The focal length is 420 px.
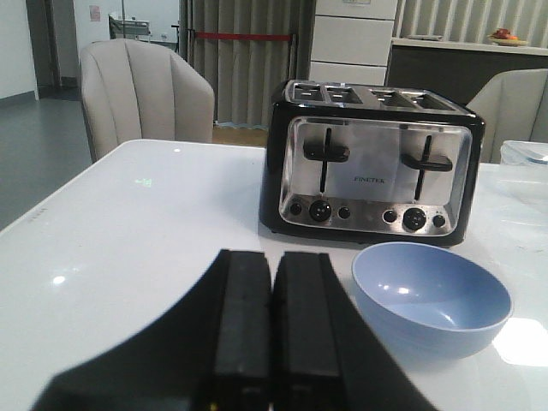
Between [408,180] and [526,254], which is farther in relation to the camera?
[526,254]

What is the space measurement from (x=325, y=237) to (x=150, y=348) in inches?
18.56

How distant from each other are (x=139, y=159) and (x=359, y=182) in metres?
0.464

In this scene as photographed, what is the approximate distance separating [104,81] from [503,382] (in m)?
1.446

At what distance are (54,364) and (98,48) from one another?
137.4 centimetres

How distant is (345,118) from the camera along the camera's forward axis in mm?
484

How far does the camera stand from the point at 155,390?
6.2 cm

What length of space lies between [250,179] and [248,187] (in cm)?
4.2

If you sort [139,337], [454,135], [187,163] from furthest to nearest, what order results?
[187,163] > [454,135] > [139,337]

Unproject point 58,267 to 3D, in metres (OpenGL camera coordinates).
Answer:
(-0.229, -0.086, -0.449)

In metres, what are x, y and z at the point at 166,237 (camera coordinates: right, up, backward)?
(-0.135, -0.064, -0.526)

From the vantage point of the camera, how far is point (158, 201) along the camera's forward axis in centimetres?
62.8

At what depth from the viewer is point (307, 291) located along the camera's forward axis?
0.095 metres

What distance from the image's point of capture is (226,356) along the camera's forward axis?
0.246 feet

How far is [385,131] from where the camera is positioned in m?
0.487

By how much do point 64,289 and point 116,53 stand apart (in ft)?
4.223

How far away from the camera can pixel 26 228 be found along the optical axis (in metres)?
0.525

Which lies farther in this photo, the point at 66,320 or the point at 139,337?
the point at 66,320

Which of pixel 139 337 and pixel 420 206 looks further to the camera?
pixel 420 206

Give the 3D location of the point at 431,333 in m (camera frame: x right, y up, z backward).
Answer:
(0.118, -0.111, -0.318)

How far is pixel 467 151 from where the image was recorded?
0.486m

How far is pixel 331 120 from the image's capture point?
48.6cm

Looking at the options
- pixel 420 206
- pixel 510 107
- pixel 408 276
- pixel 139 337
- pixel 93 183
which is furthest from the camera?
pixel 510 107
